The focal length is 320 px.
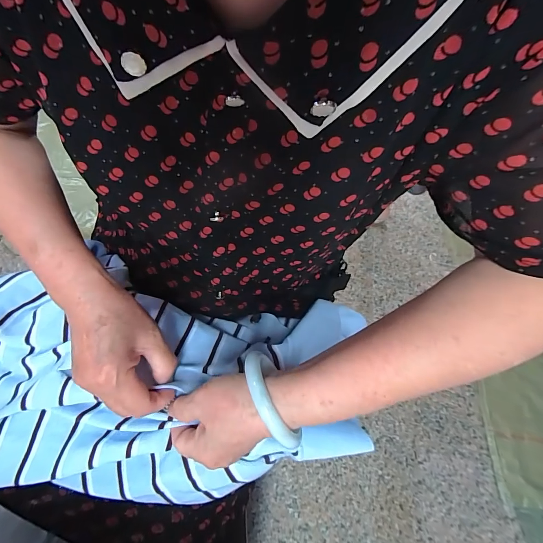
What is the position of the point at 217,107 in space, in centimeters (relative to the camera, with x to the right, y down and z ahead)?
(-3.3, -9.3, 17.4)

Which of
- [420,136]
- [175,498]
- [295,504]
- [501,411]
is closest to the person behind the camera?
[420,136]

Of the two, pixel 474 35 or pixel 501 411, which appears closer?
pixel 474 35

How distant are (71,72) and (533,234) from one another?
0.265 m

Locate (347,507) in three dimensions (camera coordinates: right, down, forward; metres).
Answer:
(0.185, 0.616, 0.873)

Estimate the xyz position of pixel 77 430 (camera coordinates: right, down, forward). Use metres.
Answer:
(-0.187, 0.151, 0.282)

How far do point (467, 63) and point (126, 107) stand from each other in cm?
17.1

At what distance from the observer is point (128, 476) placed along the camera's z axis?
28.5 cm

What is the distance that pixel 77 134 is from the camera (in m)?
0.181

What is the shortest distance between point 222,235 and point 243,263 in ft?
0.121

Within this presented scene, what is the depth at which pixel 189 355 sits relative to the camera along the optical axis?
0.977 feet

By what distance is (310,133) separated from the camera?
173 mm

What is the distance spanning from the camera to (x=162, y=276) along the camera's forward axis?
34.0 centimetres

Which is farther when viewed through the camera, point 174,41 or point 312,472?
point 312,472

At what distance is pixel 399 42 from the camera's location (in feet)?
0.452

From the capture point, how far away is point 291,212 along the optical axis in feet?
0.742

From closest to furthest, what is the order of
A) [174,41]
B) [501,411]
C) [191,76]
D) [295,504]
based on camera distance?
[174,41]
[191,76]
[295,504]
[501,411]

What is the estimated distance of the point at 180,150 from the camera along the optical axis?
0.632 ft

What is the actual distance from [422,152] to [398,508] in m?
0.994

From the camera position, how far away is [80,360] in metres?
0.217

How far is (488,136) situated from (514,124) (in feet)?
0.043

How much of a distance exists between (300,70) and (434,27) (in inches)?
2.13

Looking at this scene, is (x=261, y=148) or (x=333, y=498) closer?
(x=261, y=148)
